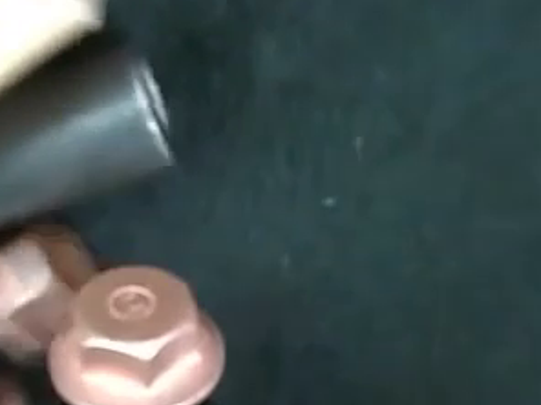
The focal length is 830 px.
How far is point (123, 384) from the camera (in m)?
0.112
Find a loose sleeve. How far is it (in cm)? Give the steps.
Location: (35, 146)
Endpoints: (3, 96), (44, 210)
Span in the image = √((44 − 3)² + (210 − 96)²) = 121 px
True span ≈ 1.8 cm
Depth = focal length × true span ÷ span in the image = 830 × 1.8 ÷ 121 = 12.3 cm
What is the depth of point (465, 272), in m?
0.143
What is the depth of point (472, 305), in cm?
14.6
